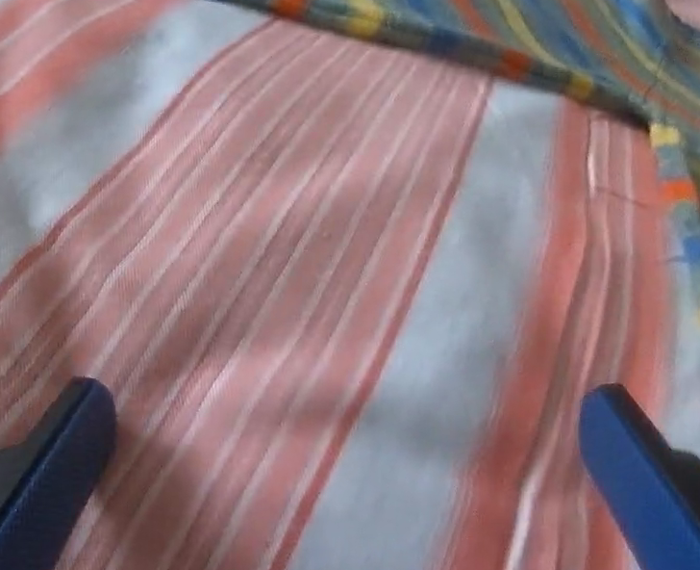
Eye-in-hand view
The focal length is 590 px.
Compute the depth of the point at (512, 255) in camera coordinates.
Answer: Roughly 0.16 m
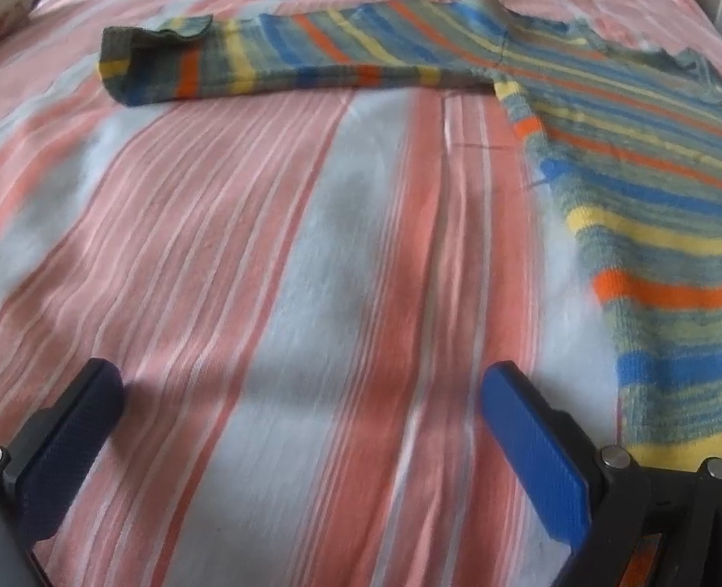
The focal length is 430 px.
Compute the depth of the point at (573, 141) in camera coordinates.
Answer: Roughly 0.17 m
